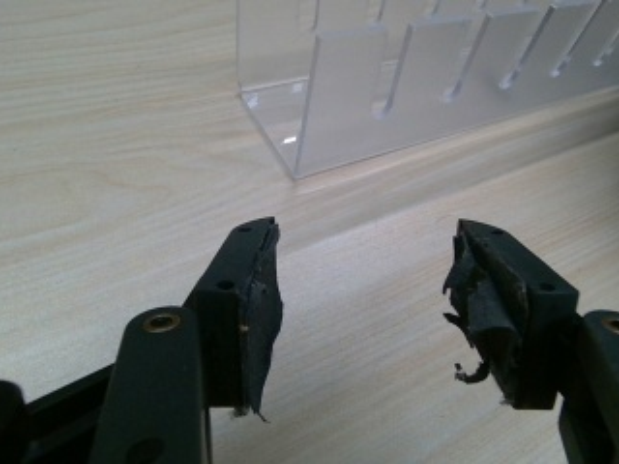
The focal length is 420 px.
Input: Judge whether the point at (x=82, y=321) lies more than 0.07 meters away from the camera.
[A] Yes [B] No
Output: A
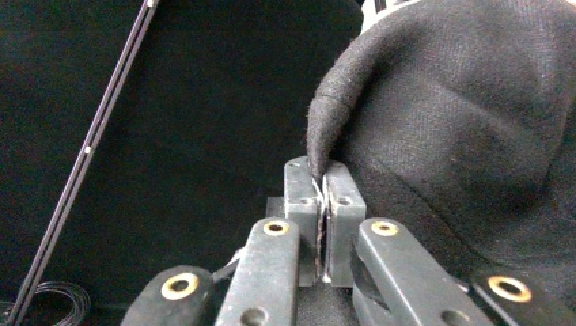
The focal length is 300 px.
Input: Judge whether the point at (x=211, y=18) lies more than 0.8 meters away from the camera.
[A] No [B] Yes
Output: B
